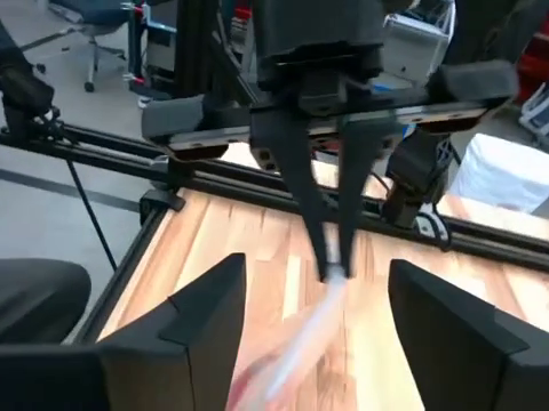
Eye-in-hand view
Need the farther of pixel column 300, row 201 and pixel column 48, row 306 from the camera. Pixel column 48, row 306 is the farther one.
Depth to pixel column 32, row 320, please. I'd say 617 mm.
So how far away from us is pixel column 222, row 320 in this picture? Close to 76 mm.
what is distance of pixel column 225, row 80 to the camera That's 484 mm.
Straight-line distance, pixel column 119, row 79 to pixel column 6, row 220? 1497 mm or so.
